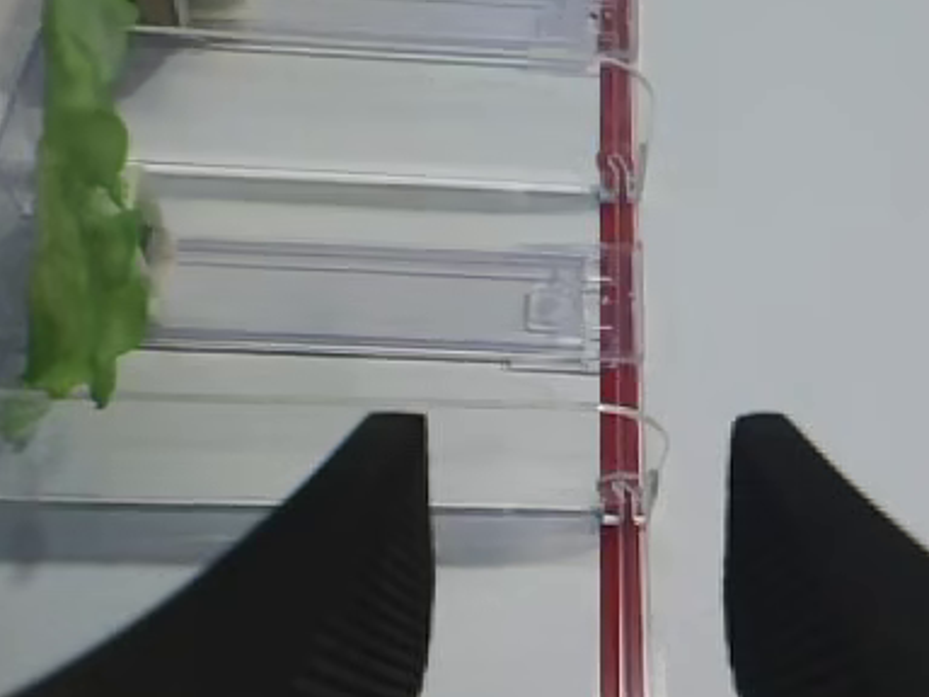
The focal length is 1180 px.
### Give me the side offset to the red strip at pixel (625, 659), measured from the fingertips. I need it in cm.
Right: 1.0 cm

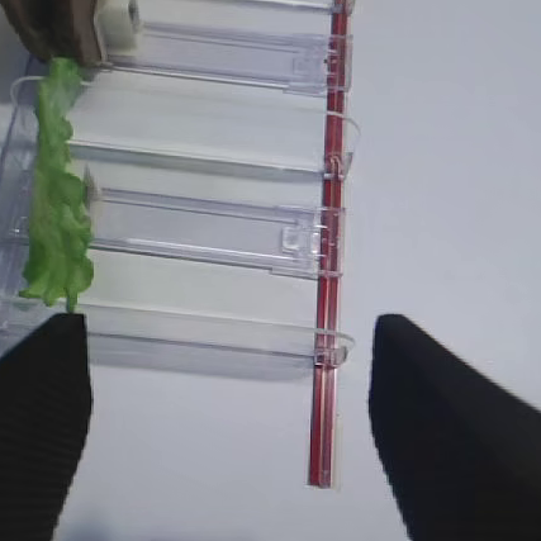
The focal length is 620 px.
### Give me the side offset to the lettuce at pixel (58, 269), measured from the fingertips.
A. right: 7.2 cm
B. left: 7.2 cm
B

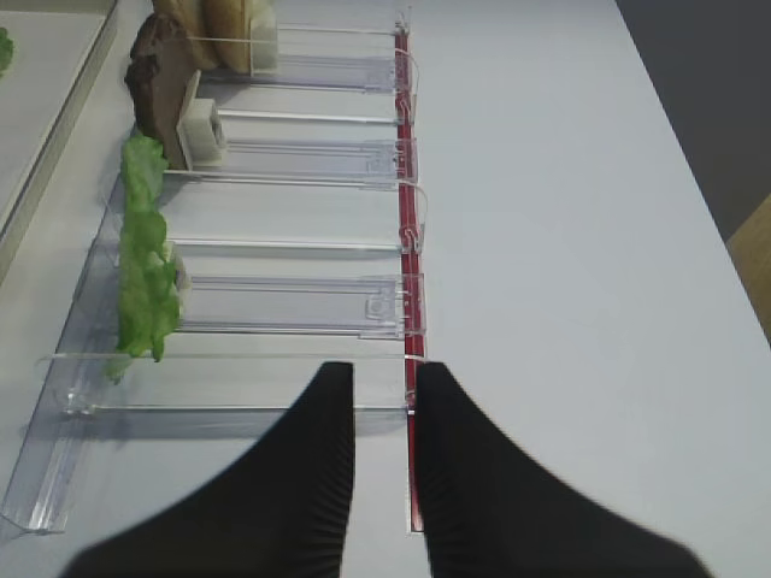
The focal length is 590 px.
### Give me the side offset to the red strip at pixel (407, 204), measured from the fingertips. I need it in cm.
Right: 1.4 cm

